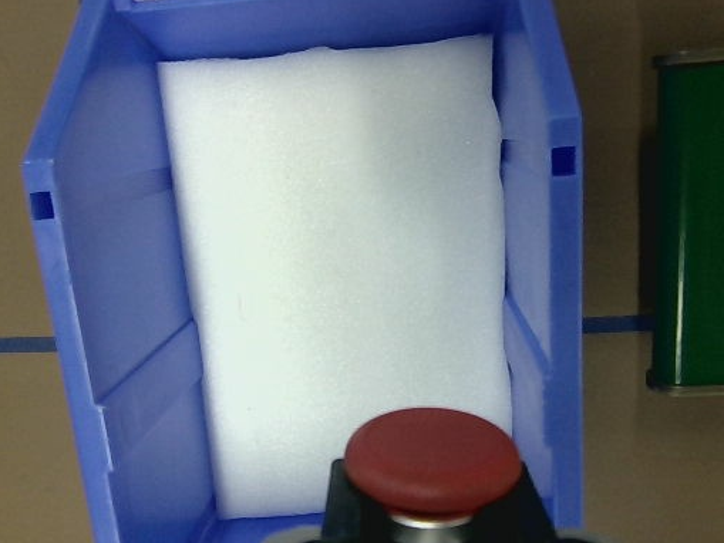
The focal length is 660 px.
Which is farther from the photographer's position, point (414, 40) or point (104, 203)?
point (414, 40)

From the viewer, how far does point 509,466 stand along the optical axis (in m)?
0.142

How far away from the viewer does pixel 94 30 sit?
28.7cm

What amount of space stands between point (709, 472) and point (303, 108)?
12.83 inches

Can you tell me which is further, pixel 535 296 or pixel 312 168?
pixel 312 168

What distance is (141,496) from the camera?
301mm

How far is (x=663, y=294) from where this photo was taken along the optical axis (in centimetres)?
31.2

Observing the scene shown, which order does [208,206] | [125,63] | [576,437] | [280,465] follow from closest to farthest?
[576,437] → [125,63] → [208,206] → [280,465]

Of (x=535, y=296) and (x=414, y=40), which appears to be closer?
(x=535, y=296)

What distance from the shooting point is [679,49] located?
0.347 m

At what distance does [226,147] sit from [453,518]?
256 mm

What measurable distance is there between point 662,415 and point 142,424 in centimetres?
29.5

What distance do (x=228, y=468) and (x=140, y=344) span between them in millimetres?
113

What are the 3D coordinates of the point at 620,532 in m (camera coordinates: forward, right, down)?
(0.413, 0.164, 0.165)

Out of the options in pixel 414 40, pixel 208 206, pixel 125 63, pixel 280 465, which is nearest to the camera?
pixel 125 63

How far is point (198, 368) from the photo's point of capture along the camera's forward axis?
0.367m

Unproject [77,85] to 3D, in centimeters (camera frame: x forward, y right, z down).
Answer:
(26.9, -11.4, -7.5)

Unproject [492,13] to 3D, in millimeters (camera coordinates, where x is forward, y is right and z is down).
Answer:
(308, 62, -122)

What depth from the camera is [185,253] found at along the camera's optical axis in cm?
35.9

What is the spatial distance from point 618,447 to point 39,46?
41.1 centimetres

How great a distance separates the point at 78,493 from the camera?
0.435 m

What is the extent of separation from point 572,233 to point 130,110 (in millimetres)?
208

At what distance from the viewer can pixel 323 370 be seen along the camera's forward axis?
0.368 m
